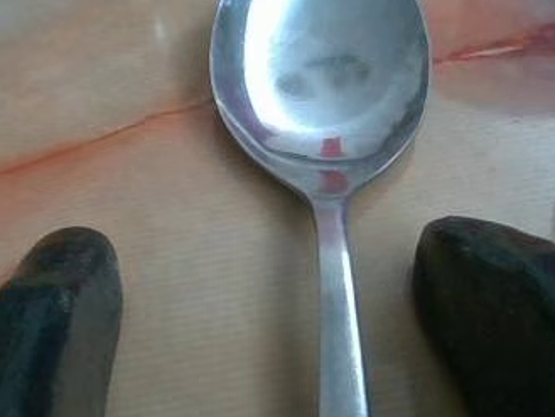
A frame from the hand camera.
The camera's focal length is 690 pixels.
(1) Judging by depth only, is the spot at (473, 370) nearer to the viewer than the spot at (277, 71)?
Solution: yes
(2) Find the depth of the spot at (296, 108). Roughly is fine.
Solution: 5 in
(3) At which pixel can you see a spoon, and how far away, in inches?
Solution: (321, 54), 5 in
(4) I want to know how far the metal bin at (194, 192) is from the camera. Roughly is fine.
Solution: The camera can't see the metal bin from here.
